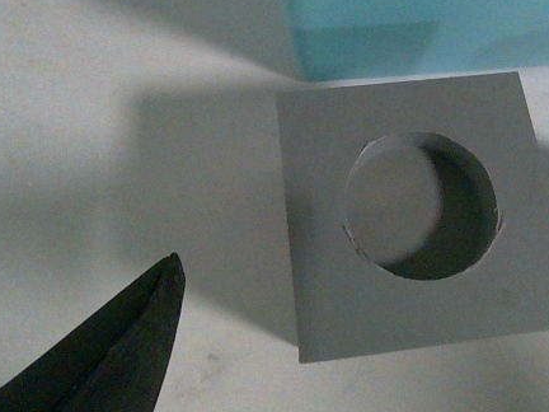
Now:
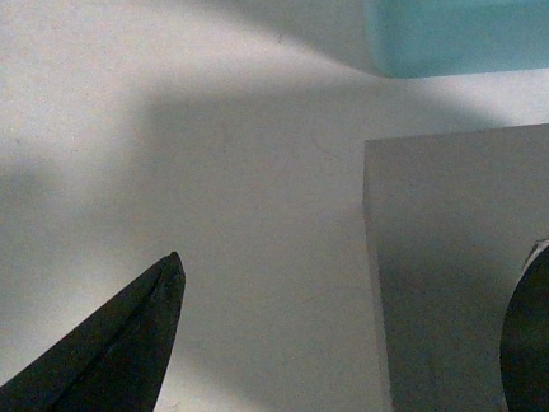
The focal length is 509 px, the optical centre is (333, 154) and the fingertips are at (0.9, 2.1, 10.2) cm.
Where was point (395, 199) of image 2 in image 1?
[291, 128]
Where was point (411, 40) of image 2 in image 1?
[314, 49]
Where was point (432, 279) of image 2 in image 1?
[310, 172]
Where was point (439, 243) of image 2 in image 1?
[314, 152]
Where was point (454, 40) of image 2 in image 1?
[342, 50]
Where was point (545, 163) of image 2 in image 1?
[373, 105]
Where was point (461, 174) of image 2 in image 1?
[327, 113]
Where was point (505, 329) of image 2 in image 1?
[349, 197]
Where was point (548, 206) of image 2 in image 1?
[373, 128]
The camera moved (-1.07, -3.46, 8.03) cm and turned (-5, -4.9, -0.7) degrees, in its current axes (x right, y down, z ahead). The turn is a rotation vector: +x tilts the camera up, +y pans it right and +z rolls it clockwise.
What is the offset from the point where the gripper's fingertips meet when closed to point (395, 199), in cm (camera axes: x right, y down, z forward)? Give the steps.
Same point in image 1: (291, 128)
Lens distortion: small
Corrected for the turn = (291, 128) rotated by (5, 4.9, 0.7) degrees = (335, 83)
Parallax in y = 83 - 199 = -116 px
Pixels from centre = 83 - 154 = -71 px
Depth = (focal length * move down - pixels from centre * move ahead) / parallax = (509 * (-3.46) - (-71) * 8.03) / (-116) = (-1761.14 - (-570.13)) / (-116) = -1191.01 / (-116) = 10.3 cm
Right of the camera = (x - centre x) * depth / focal length = (395 - 333) * 10.3 / 509 = 1.3 cm
Down from the camera = (y - centre y) * depth / focal length = (199 - 154) * 10.3 / 509 = 0.9 cm
Offset = (right, down, depth) - fingertips = (1.3, 0.9, 10.3) - (0.9, 2.1, 10.2) = (0.4, -1.2, 0.1) cm
Would the fingertips close on that exact spot? maybe
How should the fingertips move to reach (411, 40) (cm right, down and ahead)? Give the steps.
Same point in image 1: (314, 49)
Lens distortion: small
Corrected for the turn = (314, 49) rotated by (5, 4.9, 0.7) degrees = (359, 2)
Parallax in x = 359 - 411 = -52 px
Pixels from centre = 359 - 333 = 26 px
Depth = (focal length * move right - pixels from centre * move ahead) / parallax = (509 * (-1.07) - 26 * 8.03) / (-52) = (-544.63 - 208.78) / (-52) = -753.41 / (-52) = 14.5 cm
Right of the camera = (x - centre x) * depth / focal length = (411 - 333) * 14.5 / 509 = 2.2 cm
Down from the camera = (y - centre y) * depth / focal length = (40 - 154) * 14.5 / 509 = -3.2 cm
Offset = (right, down, depth) - fingertips = (2.2, -3.2, 14.5) - (0.9, 2.1, 10.2) = (1.3, -5.3, 4.3) cm
Would the fingertips close on that exact spot? no
